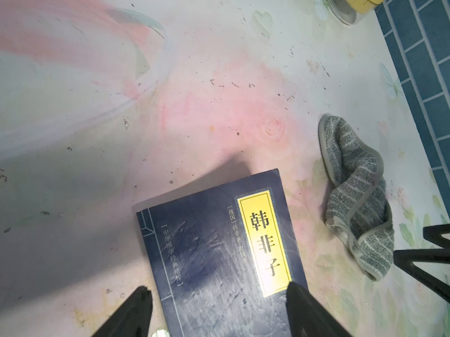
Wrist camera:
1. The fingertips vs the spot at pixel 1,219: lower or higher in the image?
lower
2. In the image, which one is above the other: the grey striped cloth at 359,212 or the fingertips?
the grey striped cloth at 359,212
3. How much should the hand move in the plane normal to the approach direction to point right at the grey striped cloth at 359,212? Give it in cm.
17.8 to the right / 5.5 down
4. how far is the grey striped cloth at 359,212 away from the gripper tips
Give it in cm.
23.0
